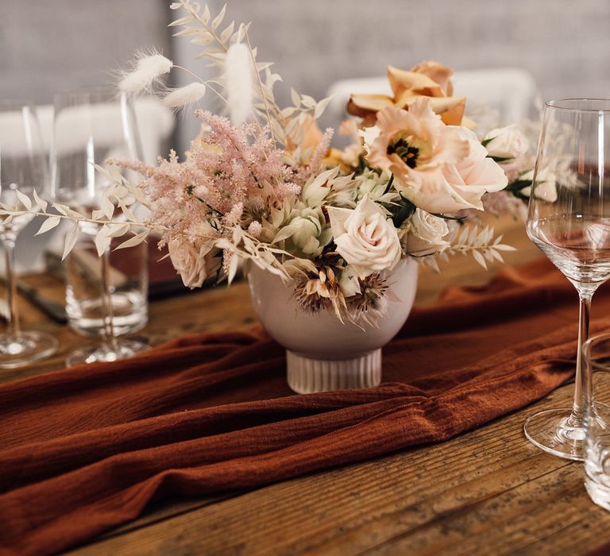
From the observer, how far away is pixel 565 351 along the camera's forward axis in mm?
889

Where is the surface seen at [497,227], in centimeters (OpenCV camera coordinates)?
(39, -10, 149)

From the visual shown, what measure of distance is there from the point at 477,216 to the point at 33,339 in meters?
0.64

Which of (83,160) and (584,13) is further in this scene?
(584,13)

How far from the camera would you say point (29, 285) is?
125 cm

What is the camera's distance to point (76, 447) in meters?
0.67

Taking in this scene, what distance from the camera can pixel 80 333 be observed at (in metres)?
1.06

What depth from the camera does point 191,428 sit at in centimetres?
72

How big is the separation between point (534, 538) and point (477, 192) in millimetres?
299

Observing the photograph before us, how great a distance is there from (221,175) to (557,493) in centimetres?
42

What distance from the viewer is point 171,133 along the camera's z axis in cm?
244

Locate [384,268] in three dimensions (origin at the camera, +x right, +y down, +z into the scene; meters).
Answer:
(0.07, -0.01, 0.66)

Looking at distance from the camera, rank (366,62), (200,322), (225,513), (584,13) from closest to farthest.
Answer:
(225,513) < (200,322) < (366,62) < (584,13)

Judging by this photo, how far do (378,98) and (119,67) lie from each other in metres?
0.29

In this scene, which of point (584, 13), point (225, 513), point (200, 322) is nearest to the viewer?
point (225, 513)

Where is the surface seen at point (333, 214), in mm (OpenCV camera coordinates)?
(26, -60, 685)

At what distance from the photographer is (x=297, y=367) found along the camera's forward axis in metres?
0.83

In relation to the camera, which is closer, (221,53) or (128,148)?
(221,53)

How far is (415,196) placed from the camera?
687 mm

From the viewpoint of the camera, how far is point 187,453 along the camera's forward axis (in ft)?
2.21

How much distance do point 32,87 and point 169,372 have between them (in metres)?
1.55

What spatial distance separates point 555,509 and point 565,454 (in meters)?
0.09

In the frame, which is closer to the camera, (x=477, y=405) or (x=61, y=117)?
(x=477, y=405)
